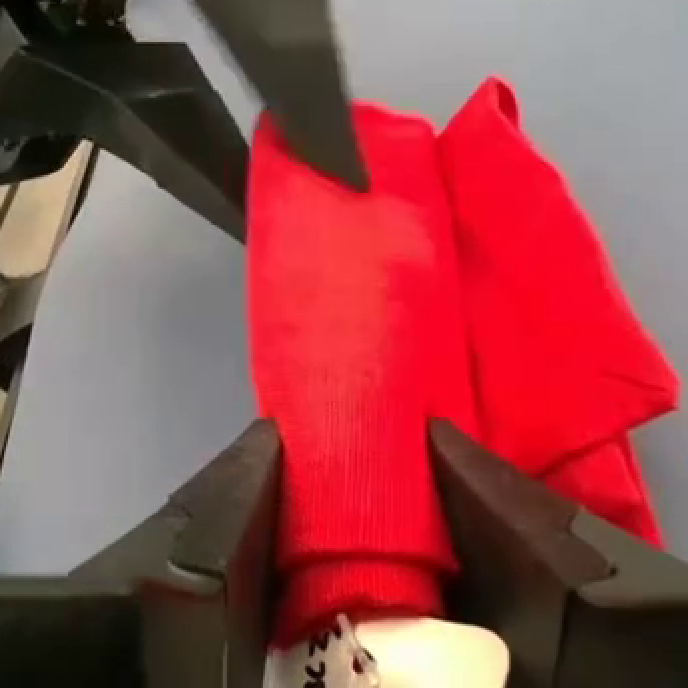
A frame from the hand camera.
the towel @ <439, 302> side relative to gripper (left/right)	right
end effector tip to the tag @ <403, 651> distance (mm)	39
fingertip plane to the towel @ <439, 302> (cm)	1
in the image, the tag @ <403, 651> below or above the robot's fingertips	below
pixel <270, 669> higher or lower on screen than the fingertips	lower
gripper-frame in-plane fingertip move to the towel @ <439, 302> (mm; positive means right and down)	(15, -21)
